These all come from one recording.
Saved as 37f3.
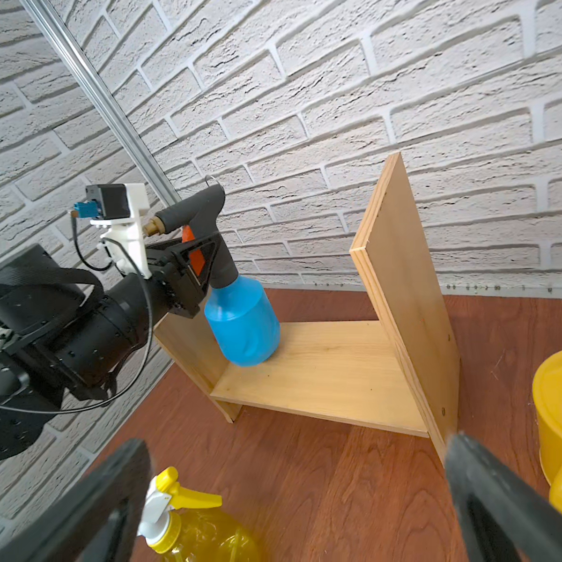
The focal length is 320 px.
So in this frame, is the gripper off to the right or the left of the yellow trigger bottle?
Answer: Right.
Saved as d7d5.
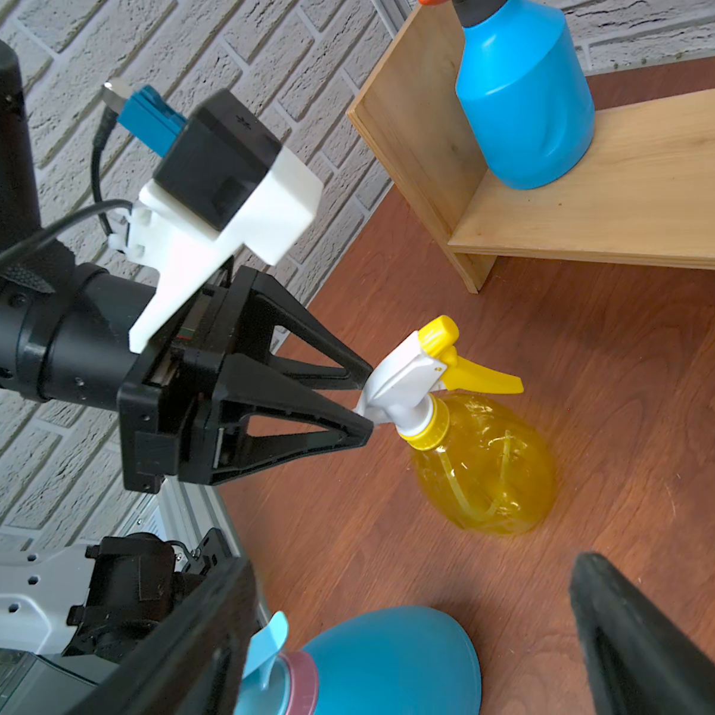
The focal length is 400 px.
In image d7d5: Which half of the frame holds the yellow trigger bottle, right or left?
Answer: Right.
